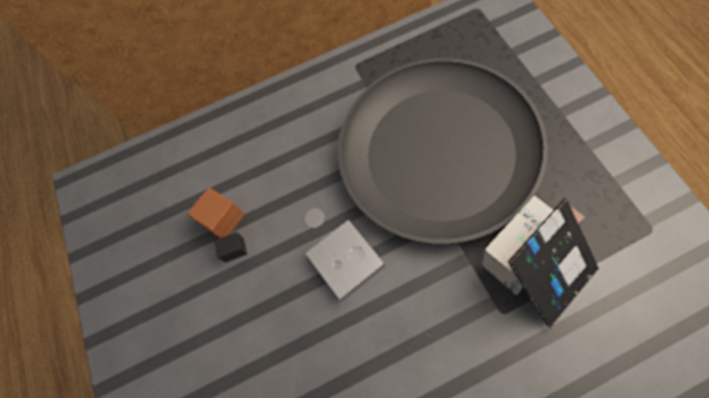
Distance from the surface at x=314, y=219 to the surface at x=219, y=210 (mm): 111
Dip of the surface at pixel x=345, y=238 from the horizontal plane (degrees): 0
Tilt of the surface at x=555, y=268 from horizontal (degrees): 55
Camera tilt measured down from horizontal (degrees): 66
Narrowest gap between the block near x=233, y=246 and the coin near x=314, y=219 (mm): 77
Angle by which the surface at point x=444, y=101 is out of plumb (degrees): 90
